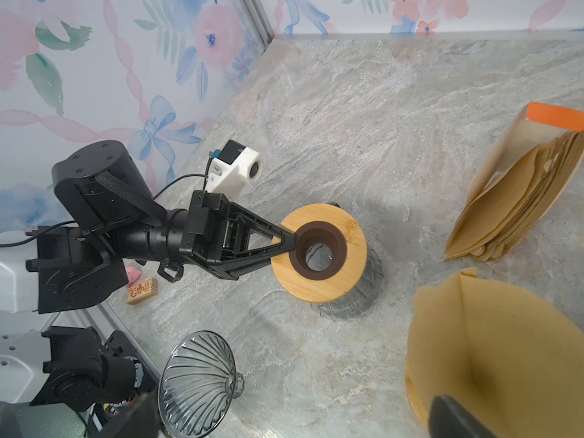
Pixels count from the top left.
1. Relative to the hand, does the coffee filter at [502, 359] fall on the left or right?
That's right.
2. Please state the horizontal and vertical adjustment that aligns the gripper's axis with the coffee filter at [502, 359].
Move 0.145 m right and 0.067 m down.
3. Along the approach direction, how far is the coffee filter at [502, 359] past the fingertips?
The coffee filter at [502, 359] is 0.082 m ahead.
